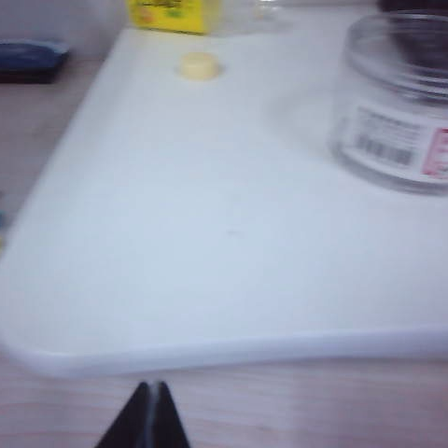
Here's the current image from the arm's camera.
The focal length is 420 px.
In reality, the small cap @ <198, 65> is 33 mm wide.
